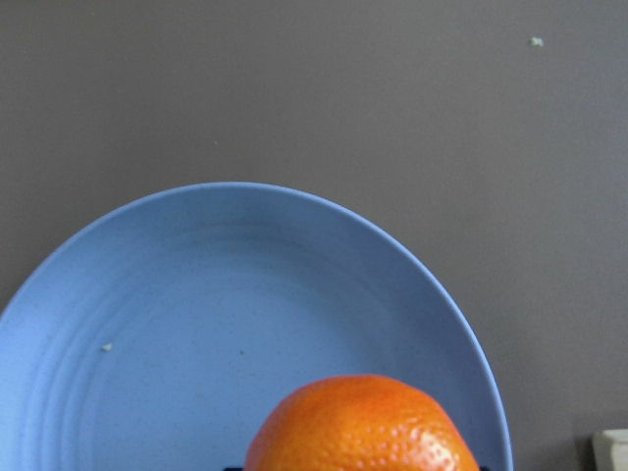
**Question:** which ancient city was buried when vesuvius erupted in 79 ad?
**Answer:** pompeii (herculaneum too)

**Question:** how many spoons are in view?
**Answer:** none that i can see

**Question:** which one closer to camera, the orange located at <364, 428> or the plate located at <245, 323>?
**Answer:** orange

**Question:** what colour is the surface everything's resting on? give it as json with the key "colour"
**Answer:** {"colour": "grey"}

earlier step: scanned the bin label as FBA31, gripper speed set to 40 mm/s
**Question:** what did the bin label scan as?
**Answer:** the bin label scanned as FBA31.

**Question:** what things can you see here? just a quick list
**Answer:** a blue plate, a shiny orange rounded thing, a bit of something pale

